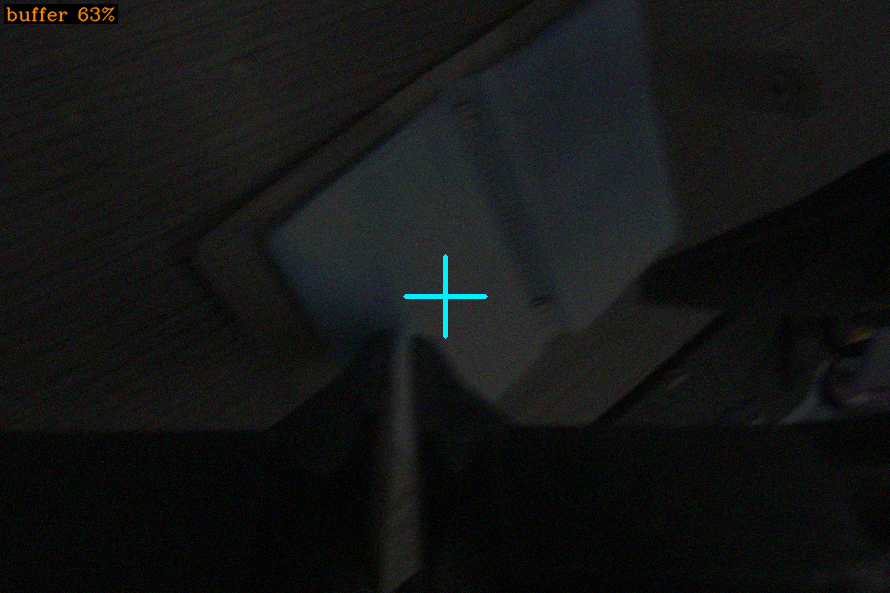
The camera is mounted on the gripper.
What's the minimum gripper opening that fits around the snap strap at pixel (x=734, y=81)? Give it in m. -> 0.018 m
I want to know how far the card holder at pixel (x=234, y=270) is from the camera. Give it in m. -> Looks like 0.134 m.
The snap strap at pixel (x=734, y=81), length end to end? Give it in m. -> Probably 0.051 m.
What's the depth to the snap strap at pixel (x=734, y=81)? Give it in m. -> Estimated at 0.183 m.
